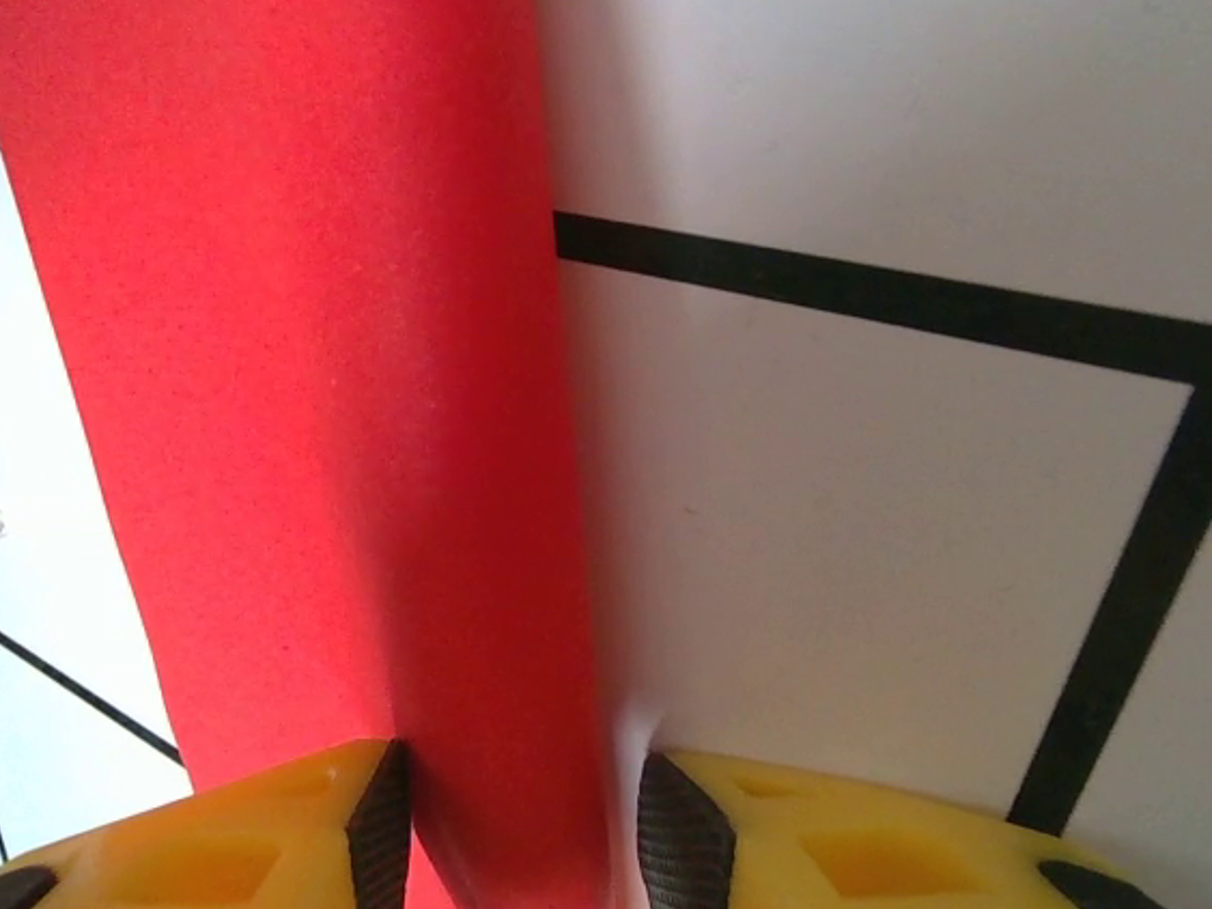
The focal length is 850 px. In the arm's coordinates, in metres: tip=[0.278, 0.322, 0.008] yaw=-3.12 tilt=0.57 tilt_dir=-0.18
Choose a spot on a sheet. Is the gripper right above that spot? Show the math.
Sheet: at (308, 369)
Where the gripper would land: (541, 777)
Gap right in the image ≈ -0.023 m
Gap up in the image ≈ 0.045 m
Image right, in the arm's axes = (cos(yaw), sin(yaw)) = (cos(-3.12), sin(-3.12)) = (-1.000, -0.022)
Image up, in the arm's axes = (-sin(yaw), cos(yaw)) = (0.022, -1.000)
Move = gap right * image right + gap up * image up = -0.023 * (-1.000, -0.022) + 0.045 * (0.022, -1.000) = (0.024, -0.044) m
New position = tip + move = (0.278, 0.322) + (0.024, -0.044) = (0.302, 0.278) m
Distance to move = sqrt(0.024^2 + (-0.044)^2) = 0.050 m
Lined up (within 0.02 m)? 0.050 >= 0.02, so no
